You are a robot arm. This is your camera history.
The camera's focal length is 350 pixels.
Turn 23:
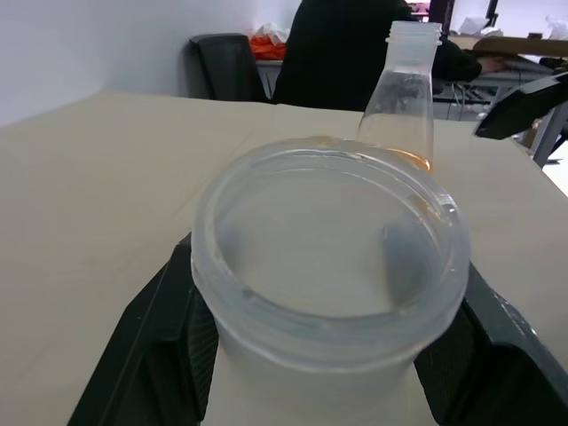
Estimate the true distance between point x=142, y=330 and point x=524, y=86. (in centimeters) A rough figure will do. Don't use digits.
Twenty-four centimetres
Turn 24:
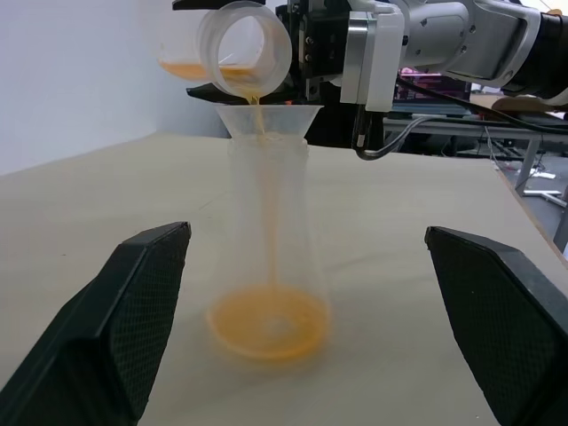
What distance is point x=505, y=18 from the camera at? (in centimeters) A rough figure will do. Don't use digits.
Twenty-four centimetres
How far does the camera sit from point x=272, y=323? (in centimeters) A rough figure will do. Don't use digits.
Twenty-six centimetres
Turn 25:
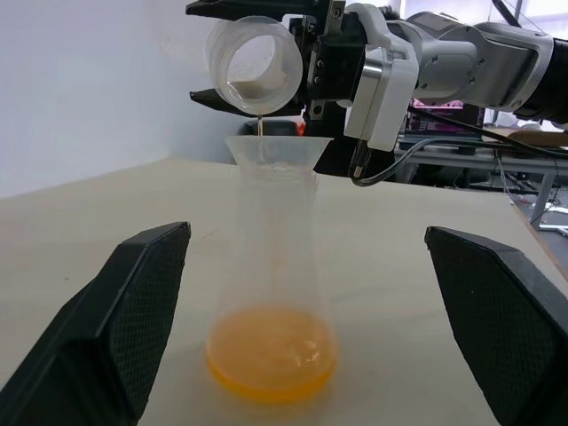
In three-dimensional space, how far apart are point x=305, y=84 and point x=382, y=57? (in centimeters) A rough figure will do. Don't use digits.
Six centimetres
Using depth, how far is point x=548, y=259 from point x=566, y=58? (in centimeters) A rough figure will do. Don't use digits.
Twenty-five centimetres
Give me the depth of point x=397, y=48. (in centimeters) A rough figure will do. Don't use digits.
Nineteen centimetres
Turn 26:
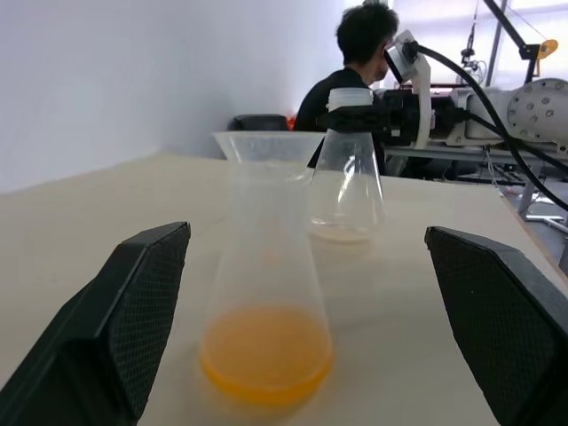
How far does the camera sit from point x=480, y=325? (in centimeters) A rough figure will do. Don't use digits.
Seven centimetres
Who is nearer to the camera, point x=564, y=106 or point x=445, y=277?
Point x=445, y=277
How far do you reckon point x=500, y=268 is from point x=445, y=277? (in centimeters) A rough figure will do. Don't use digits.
Two centimetres
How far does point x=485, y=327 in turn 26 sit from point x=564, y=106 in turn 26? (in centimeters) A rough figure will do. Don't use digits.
Thirty-four centimetres
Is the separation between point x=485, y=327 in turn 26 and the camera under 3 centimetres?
No
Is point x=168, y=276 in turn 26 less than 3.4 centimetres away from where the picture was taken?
No
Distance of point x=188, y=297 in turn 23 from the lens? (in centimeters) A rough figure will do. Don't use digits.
Six centimetres
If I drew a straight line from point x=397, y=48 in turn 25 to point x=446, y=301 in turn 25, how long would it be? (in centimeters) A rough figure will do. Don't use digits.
Fifteen centimetres
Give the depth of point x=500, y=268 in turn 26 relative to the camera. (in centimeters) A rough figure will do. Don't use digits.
Seven centimetres
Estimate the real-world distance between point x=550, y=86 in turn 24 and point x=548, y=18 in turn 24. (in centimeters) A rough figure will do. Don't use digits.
Five centimetres
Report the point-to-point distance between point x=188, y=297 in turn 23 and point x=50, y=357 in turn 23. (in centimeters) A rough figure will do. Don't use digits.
Twenty centimetres
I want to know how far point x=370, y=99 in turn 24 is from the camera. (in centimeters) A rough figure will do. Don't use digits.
Nineteen centimetres
